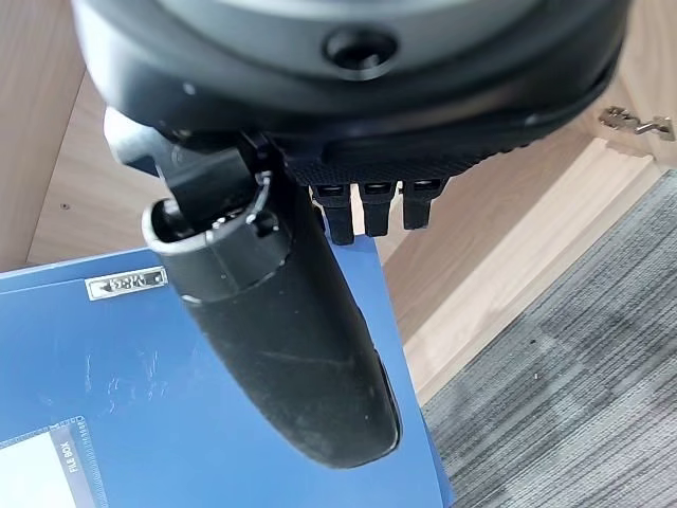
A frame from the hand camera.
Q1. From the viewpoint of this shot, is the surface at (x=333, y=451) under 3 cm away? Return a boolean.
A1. false

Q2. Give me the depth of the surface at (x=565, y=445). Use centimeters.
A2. approximately 53.0 cm

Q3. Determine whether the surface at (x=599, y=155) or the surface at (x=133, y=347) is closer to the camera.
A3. the surface at (x=133, y=347)

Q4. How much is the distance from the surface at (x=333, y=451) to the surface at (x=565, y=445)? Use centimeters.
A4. approximately 64.1 cm

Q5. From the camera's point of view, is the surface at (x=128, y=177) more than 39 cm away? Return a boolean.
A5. true

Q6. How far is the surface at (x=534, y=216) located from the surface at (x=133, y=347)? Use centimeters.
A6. approximately 65.2 cm

